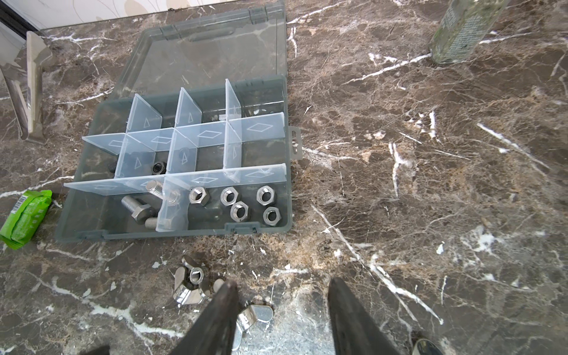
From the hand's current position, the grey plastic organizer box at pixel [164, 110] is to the left.
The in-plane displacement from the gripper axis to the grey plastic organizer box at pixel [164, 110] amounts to 0.192 m to the left and 0.030 m up.
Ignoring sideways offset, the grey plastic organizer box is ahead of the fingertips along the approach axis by 0.277 m.
